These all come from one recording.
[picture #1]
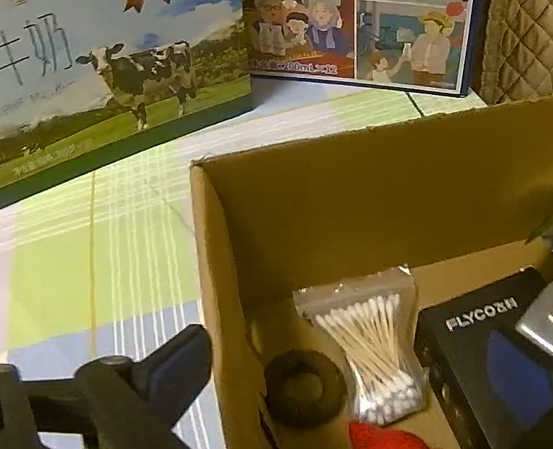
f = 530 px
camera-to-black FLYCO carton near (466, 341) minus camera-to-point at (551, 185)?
roughly -0.050 metres
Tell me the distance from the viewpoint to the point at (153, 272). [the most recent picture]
roughly 0.378 metres
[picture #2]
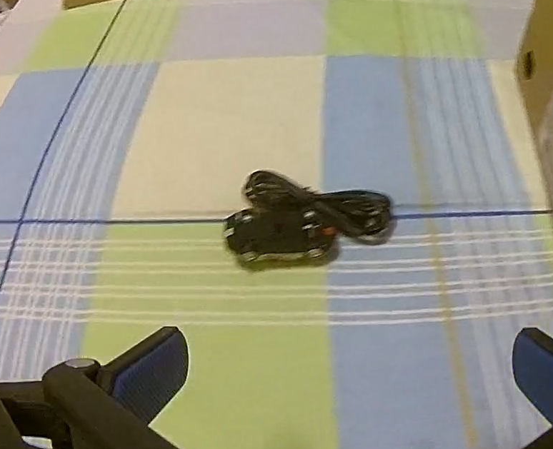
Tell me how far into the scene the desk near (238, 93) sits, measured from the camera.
roughly 0.426 metres
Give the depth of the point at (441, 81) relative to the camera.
roughly 0.426 metres
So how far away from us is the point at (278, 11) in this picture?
roughly 0.497 metres
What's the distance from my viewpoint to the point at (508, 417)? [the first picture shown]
roughly 0.235 metres
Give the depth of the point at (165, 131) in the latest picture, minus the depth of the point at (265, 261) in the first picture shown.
0.094 metres
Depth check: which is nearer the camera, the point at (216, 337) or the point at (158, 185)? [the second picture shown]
the point at (216, 337)
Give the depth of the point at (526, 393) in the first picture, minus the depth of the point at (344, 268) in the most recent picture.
-0.214 metres
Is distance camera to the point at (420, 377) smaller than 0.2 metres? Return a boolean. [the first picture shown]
false
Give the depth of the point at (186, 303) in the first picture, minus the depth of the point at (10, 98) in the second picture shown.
-0.086 metres
